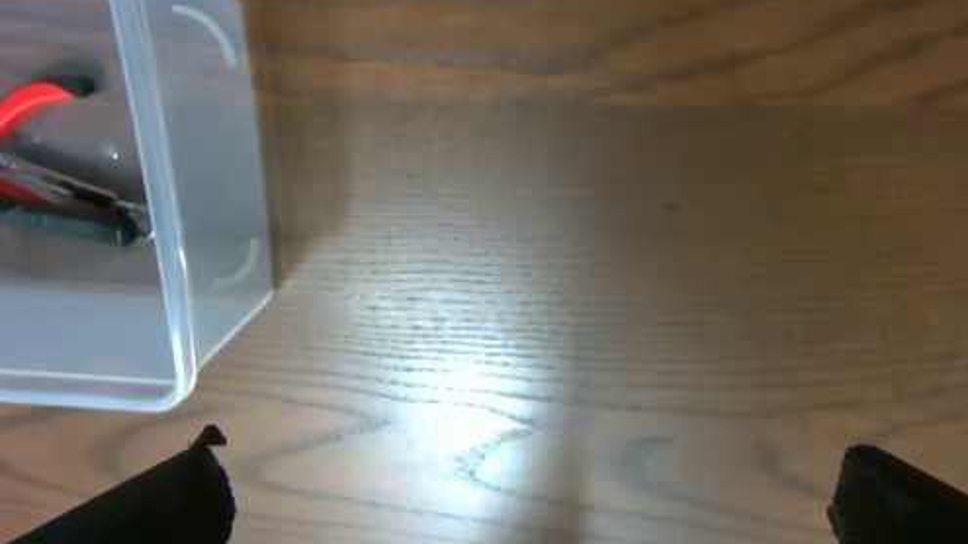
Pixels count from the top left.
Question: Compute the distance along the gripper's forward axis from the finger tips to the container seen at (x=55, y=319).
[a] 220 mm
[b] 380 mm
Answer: [a]

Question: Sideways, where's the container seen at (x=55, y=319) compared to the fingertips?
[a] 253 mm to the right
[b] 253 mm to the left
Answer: [b]

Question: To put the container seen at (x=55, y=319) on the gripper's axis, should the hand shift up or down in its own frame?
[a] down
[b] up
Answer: [a]

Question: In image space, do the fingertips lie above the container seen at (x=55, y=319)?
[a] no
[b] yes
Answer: [a]

